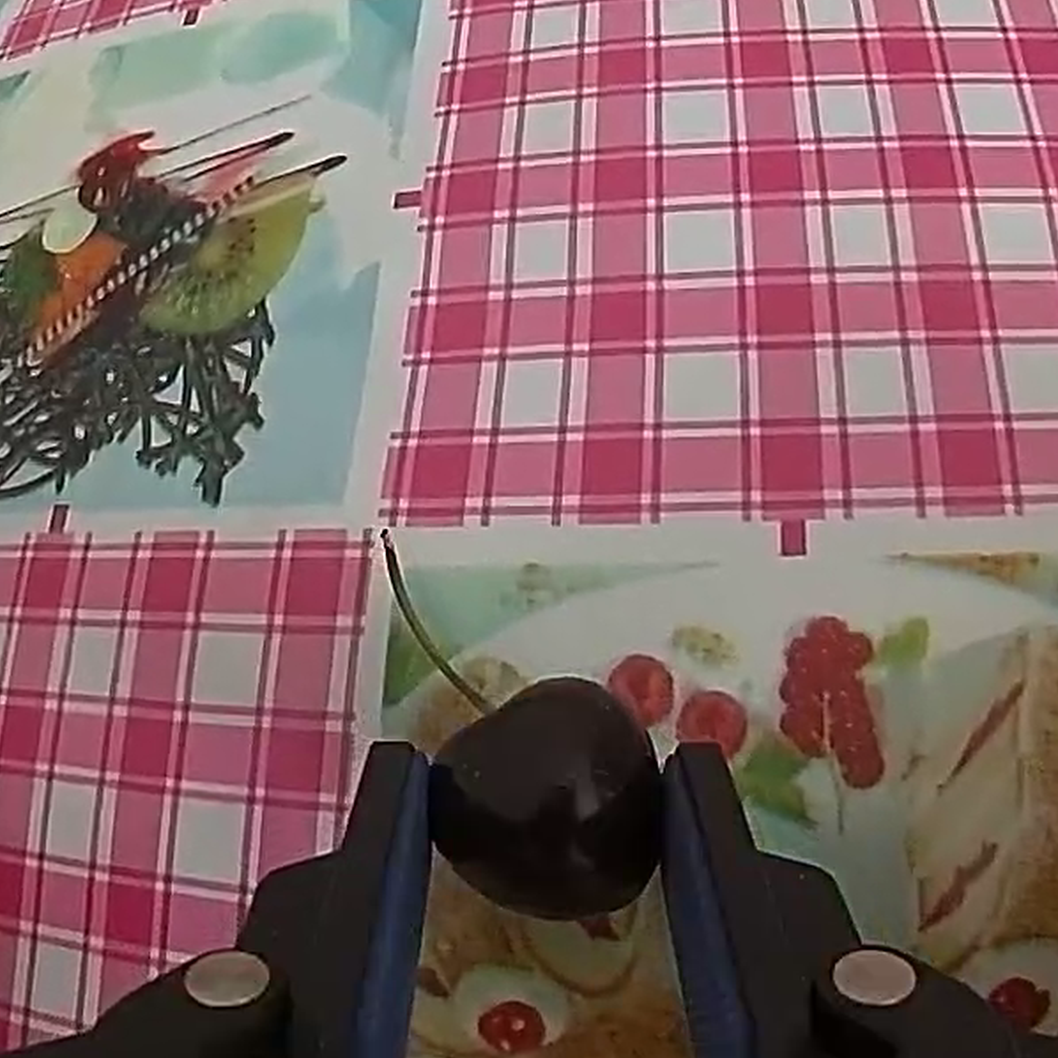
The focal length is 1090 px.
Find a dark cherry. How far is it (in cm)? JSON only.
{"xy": [542, 795], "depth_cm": 11.0}
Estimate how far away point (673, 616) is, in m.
0.145
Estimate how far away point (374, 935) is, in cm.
8.5
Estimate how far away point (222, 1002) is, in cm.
7.4
